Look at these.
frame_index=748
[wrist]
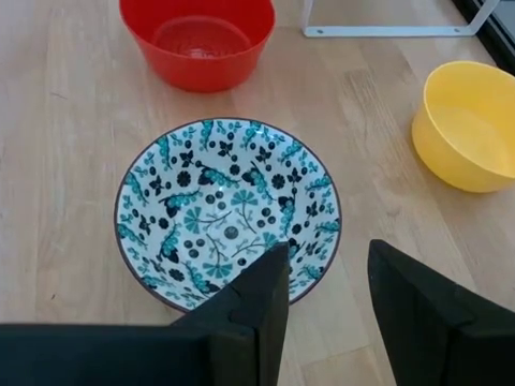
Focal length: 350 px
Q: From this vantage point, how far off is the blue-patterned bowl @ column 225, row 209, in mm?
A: 238
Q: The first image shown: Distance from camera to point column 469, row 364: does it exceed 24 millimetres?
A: Yes.
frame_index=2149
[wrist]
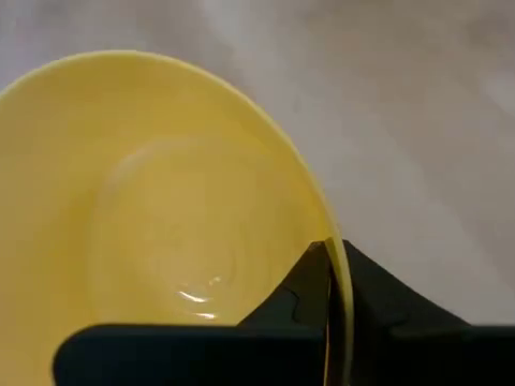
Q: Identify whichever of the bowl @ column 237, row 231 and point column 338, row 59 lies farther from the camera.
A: point column 338, row 59
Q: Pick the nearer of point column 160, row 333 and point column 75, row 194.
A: point column 160, row 333
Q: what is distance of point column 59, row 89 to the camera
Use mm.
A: 116
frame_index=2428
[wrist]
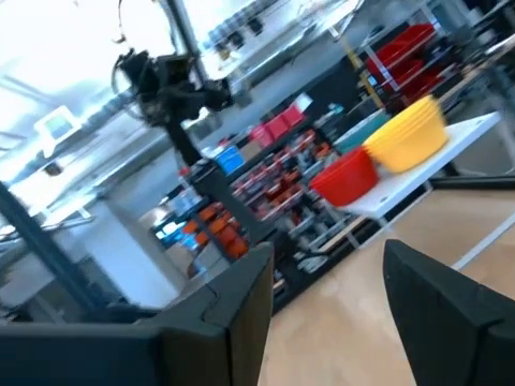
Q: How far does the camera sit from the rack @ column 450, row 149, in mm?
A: 435
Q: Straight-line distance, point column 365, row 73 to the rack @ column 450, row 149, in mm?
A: 3936
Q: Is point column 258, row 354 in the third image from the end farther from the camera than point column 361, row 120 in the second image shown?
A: No.
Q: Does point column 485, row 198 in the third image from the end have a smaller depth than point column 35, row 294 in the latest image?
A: Yes.
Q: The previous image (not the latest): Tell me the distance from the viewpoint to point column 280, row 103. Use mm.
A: 195
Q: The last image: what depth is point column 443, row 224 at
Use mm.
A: 573
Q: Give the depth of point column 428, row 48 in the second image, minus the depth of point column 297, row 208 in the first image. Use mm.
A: -50
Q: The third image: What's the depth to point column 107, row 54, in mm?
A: 3605
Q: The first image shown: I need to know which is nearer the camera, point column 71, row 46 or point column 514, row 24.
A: point column 71, row 46
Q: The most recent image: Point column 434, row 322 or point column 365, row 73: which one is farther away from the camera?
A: point column 365, row 73
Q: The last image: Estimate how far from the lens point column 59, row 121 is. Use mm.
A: 3938
